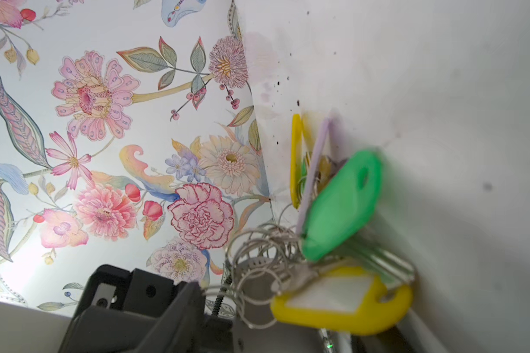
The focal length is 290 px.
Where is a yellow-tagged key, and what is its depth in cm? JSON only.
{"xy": [345, 301], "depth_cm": 8.0}
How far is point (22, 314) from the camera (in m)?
0.131
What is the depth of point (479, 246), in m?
0.051
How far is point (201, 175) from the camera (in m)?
0.599
